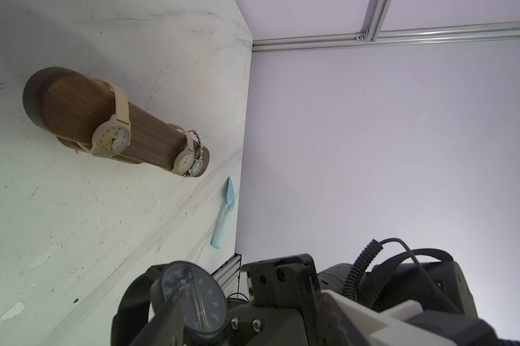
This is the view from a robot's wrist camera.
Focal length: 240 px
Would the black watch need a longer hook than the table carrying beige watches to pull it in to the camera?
no
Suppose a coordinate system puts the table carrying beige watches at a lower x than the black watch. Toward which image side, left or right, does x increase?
right
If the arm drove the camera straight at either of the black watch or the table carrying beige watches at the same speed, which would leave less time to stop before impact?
the black watch
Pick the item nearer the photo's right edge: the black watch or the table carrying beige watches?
the black watch
